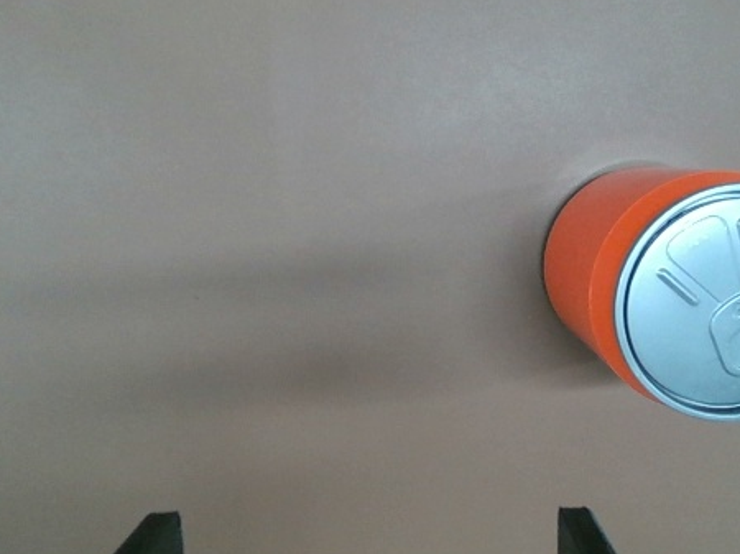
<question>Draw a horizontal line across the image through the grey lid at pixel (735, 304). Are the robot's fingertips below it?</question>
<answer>Yep.</answer>
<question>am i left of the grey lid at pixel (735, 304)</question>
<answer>yep</answer>
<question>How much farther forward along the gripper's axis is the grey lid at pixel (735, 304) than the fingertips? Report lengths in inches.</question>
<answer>Still 10.4 in.</answer>
